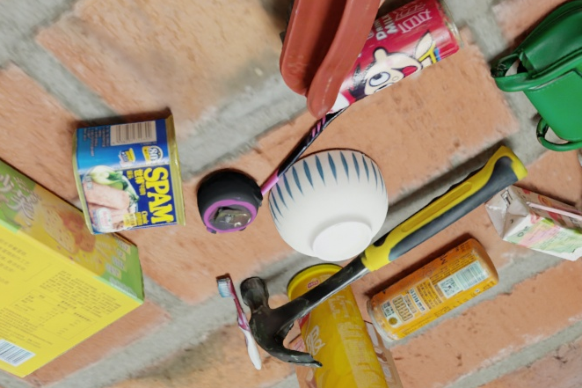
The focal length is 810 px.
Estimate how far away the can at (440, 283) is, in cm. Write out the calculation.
Edge pixels: (375, 326), (489, 258)
Actual size across the line of sight ≈ 15.1 cm
Apparent size = √((489 - 375)² + (326 - 258)²) = 133 px
Distance = focal length · actual size / apparent size = 810 · 15.1 / 133 = 92.0 cm
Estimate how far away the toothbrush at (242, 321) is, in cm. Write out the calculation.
Edge pixels: (220, 275), (261, 369)
Actual size across the line of sight ≈ 11.5 cm
Apparent size = √((261 - 220)² + (369 - 275)²) = 103 px
Distance = focal length · actual size / apparent size = 810 · 11.5 / 103 = 90.4 cm
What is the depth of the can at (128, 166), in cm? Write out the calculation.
Edge pixels: (120, 123), (135, 229)
Actual size across the line of sight ≈ 9.1 cm
Apparent size = √((135 - 120)² + (229 - 123)²) = 107 px
Distance = focal length · actual size / apparent size = 810 · 9.1 / 107 = 68.9 cm
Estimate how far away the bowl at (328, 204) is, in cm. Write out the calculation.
Edge pixels: (268, 204), (388, 204)
Actual size across the line of sight ≈ 11.5 cm
Apparent size = 388 - 268 = 120 px
Distance = focal length · actual size / apparent size = 810 · 11.5 / 120 = 77.6 cm
